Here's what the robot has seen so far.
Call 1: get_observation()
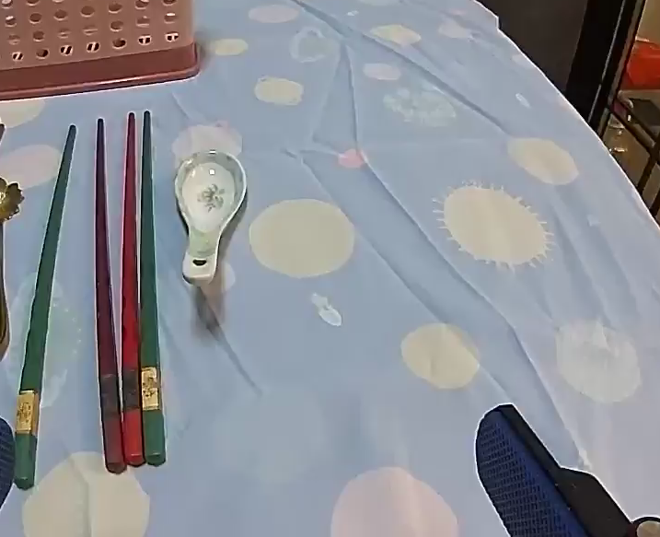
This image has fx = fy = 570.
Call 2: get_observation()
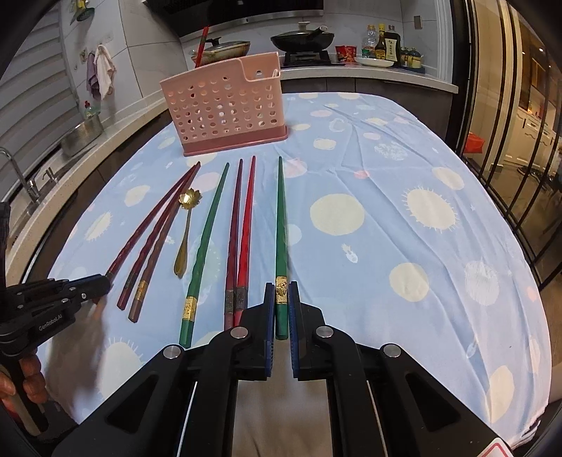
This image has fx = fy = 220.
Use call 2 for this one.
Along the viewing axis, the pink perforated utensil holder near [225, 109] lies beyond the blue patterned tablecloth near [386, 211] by 8 cm.
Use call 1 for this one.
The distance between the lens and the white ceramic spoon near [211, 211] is 29 cm.
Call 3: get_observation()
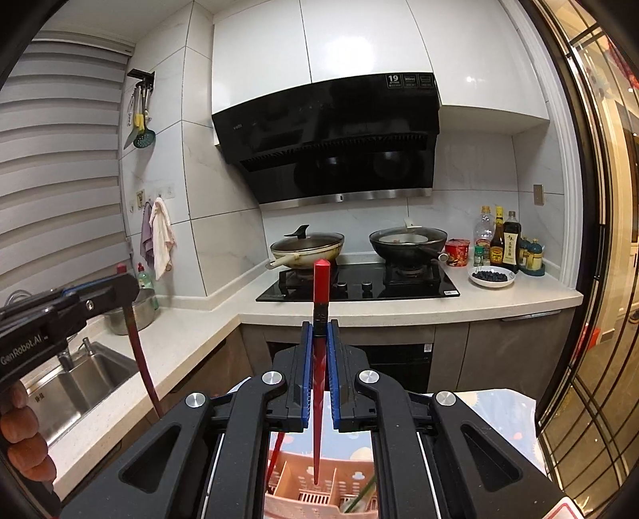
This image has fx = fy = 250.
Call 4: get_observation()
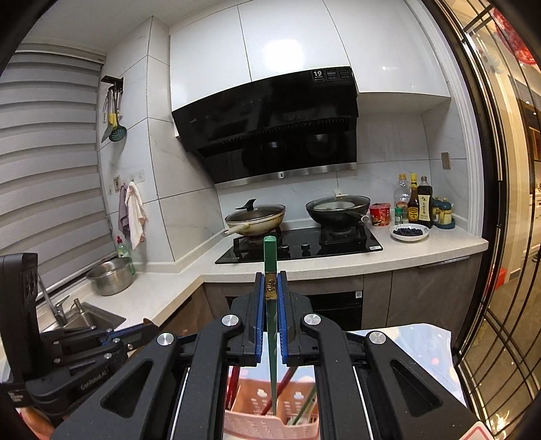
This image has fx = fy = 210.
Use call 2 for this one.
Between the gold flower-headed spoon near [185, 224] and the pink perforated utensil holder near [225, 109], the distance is 19 cm.
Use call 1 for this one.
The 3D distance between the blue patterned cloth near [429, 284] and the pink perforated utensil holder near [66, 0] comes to 30 cm.
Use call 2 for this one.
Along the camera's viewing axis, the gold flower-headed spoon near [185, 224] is 22 cm out.
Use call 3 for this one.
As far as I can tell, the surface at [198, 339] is 69 cm from the camera.
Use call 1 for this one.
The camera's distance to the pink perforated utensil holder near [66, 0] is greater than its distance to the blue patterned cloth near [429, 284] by 6 cm.
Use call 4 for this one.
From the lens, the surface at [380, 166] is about 113 cm away.
